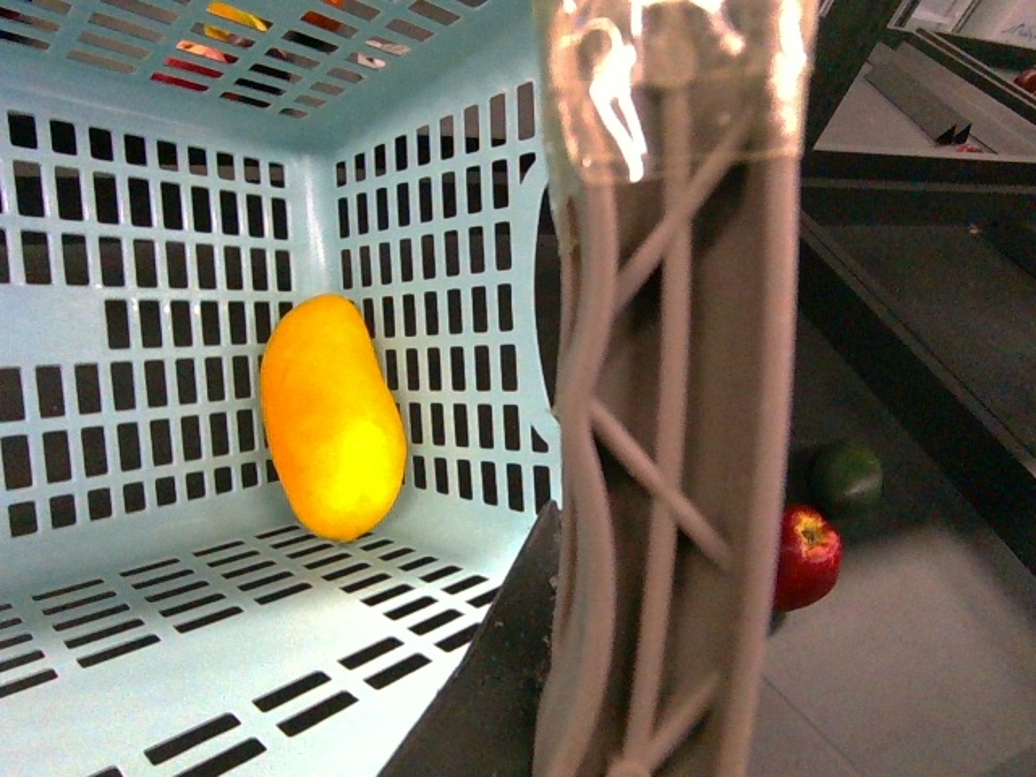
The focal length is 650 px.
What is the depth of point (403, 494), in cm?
32.0
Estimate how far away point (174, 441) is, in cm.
29.2
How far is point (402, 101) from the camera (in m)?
0.279
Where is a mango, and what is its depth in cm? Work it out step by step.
Pixel: (332, 418)
Endpoints: (289, 313), (371, 531)
Size in pixels = √((371 - 289)² + (531 - 313)²) = 233 px
Real size ≈ 10.9 cm
Distance from the camera = focal length × real size / size in pixels = 650 × 10.9 / 233 = 30.4 cm
